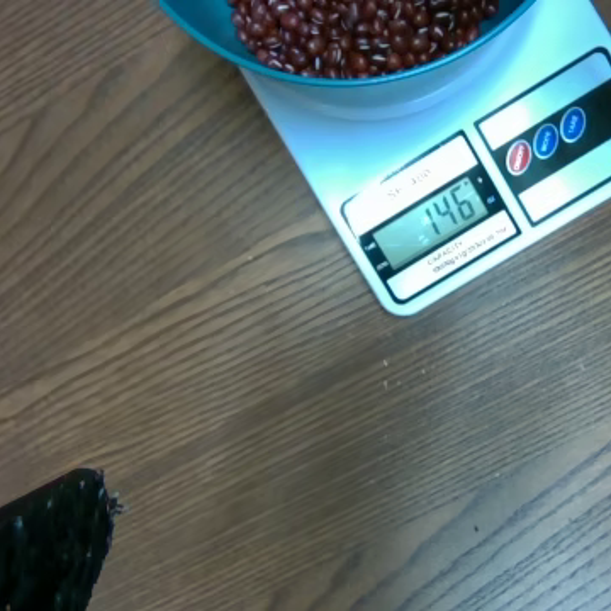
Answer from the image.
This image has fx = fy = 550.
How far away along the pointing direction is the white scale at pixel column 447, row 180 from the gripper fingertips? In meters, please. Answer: Approximately 0.185 meters.
